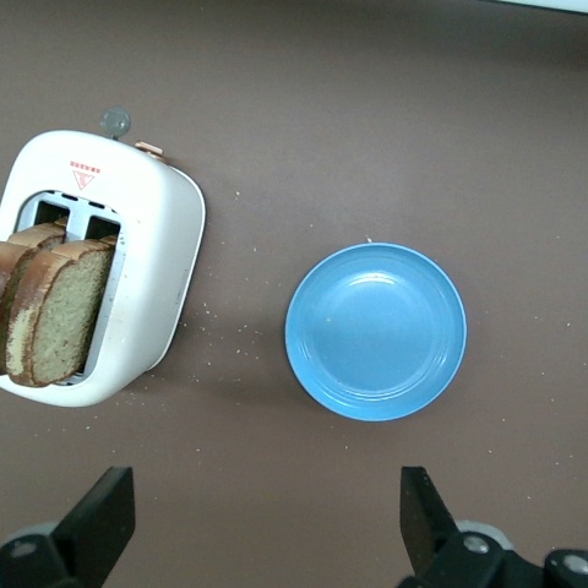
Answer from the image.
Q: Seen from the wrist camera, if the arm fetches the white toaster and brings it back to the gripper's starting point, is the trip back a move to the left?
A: no
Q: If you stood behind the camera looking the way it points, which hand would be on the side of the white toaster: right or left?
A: left
